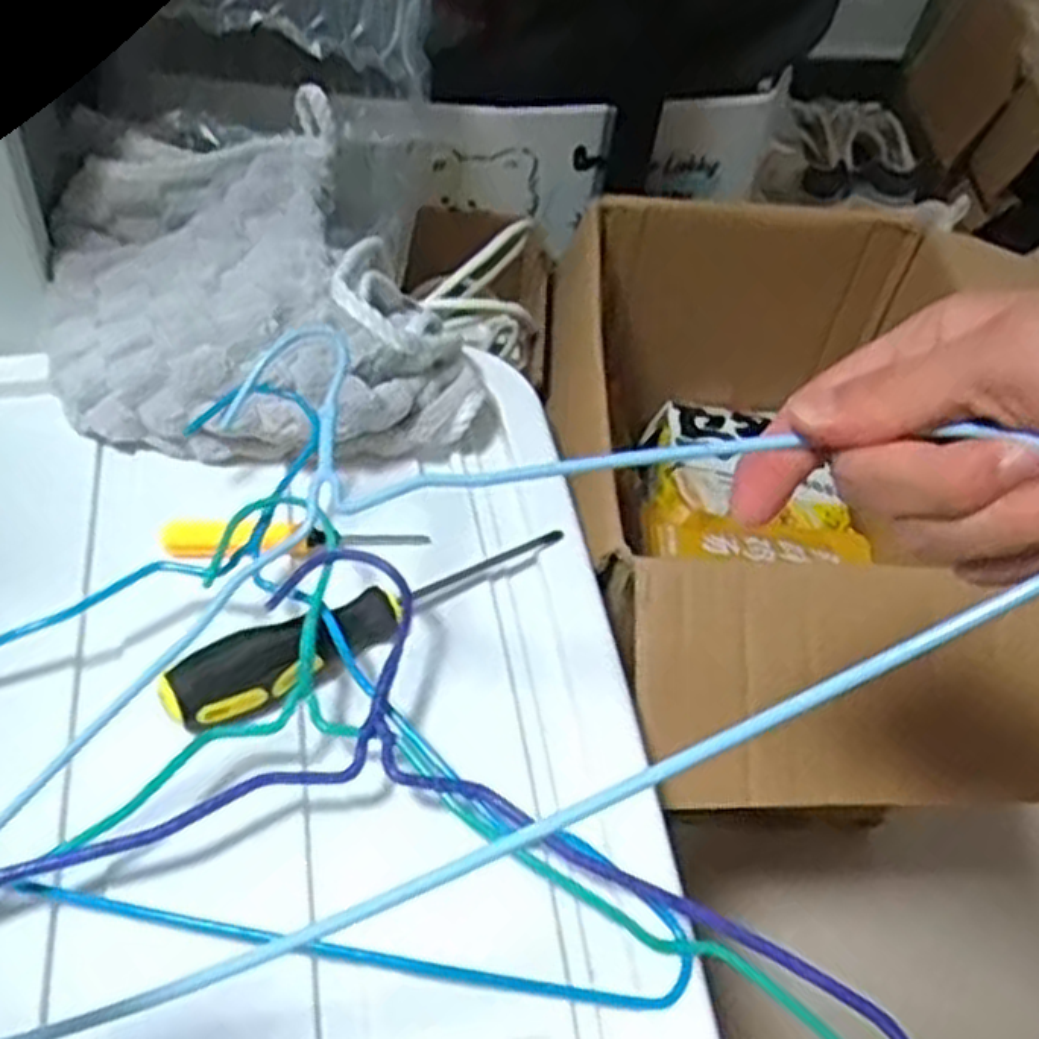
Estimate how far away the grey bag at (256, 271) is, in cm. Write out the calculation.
Opposite edges: (51, 378), (482, 378)
Actual size ≈ 23.4 cm
Size in pixels = 482 − 51 = 431 px
Focal length ≈ 1080 px
Distance from the camera = focal length × actual size ÷ size in pixels = 1080 × 23.4 ÷ 431 = 58.6 cm
